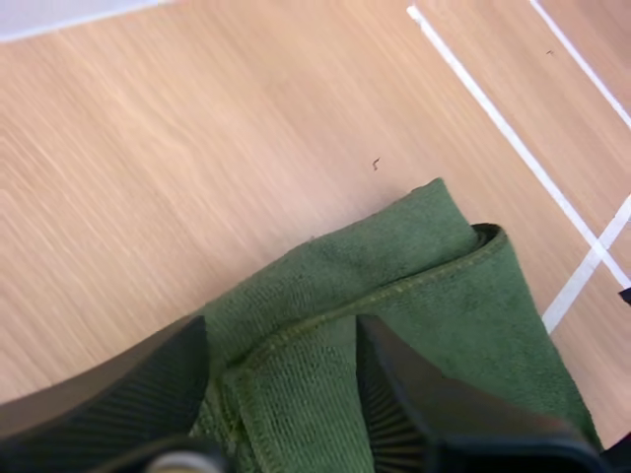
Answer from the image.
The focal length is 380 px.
depth reading for point (x=581, y=33): 15.6 in
point (x=176, y=84)/point (x=565, y=30) farther from lens: Point (x=565, y=30)
point (x=168, y=139) camera distance: 7.7 in
measured depth of point (x=337, y=108): 9.7 in
sensor-to-point (x=598, y=146) distance: 13.6 in
distance camera to point (x=284, y=342): 6.2 in
